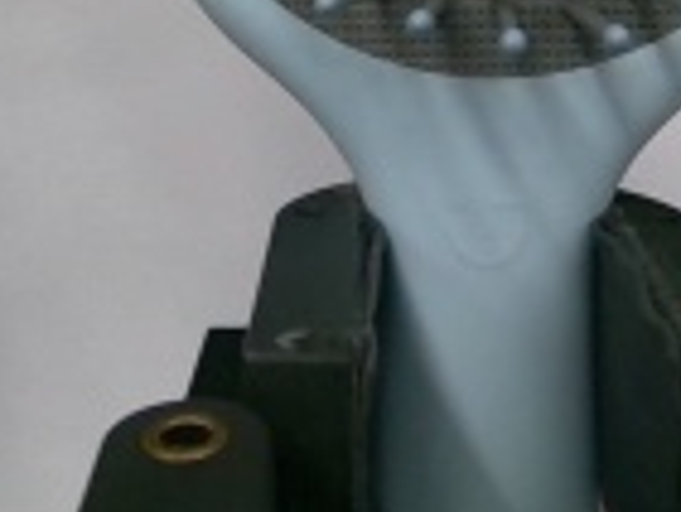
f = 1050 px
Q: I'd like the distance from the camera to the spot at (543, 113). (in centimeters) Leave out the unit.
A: 8.5
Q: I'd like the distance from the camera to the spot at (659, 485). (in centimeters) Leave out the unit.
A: 7.4
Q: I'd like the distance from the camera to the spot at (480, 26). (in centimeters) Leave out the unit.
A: 8.5
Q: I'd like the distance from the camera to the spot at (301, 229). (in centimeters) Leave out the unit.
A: 8.7
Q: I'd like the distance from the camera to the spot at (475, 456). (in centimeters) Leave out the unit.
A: 8.5
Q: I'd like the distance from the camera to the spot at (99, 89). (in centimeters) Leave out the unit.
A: 39.3
